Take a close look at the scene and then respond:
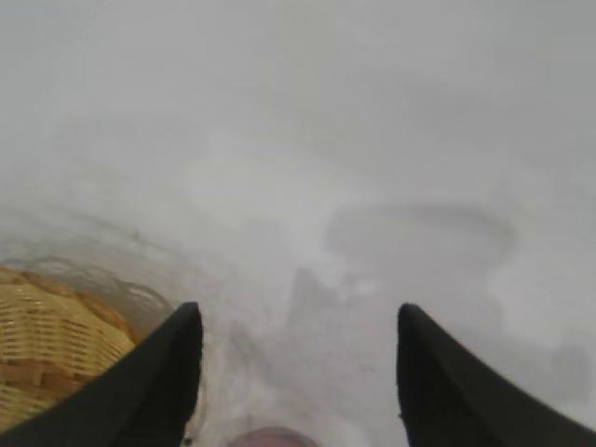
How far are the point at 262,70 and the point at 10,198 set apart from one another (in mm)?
164

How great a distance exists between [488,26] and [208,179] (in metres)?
0.16

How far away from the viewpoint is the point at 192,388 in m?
0.11

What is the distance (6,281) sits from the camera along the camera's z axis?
23.2 centimetres

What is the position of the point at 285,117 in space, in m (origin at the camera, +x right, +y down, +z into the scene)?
(-0.008, -0.049, 0.245)

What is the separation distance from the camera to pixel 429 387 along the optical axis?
9.7 centimetres

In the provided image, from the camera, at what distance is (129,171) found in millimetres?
263

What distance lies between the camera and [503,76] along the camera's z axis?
8.72 inches

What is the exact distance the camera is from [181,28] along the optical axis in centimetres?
26.9

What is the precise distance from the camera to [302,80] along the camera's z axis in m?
0.25

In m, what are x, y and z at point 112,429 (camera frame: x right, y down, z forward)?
(-0.027, 0.031, 0.069)

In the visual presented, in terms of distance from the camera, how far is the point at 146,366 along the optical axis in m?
0.09

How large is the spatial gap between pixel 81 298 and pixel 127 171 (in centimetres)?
7.8

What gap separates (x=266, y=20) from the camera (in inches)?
10.11

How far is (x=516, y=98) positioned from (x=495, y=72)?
16mm

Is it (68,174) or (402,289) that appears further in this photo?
(68,174)

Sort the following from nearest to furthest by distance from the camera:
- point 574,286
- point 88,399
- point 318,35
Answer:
point 88,399, point 574,286, point 318,35

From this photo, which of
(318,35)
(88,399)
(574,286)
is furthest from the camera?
(318,35)

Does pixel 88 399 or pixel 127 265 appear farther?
pixel 127 265

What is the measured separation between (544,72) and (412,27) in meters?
0.06

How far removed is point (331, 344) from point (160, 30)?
196mm

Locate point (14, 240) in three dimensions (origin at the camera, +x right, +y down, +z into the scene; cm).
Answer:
(-16.3, 1.6, 27.4)
